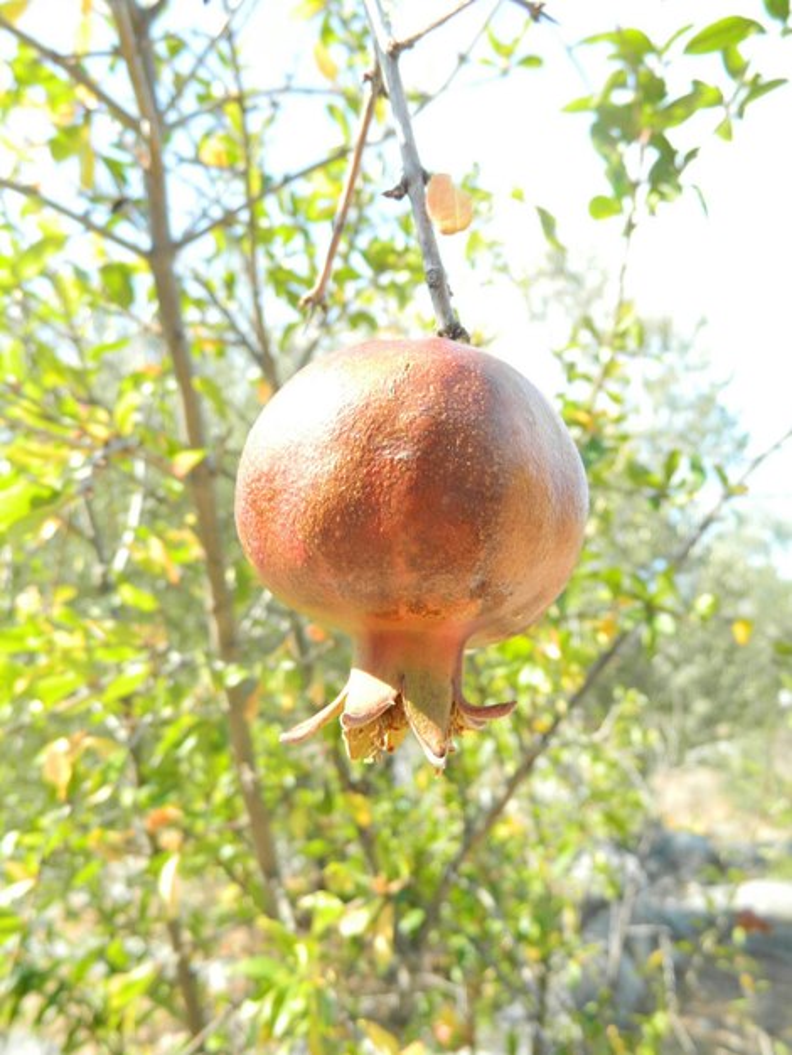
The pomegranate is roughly 9cm across.
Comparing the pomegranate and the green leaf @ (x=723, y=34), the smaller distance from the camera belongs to the pomegranate.
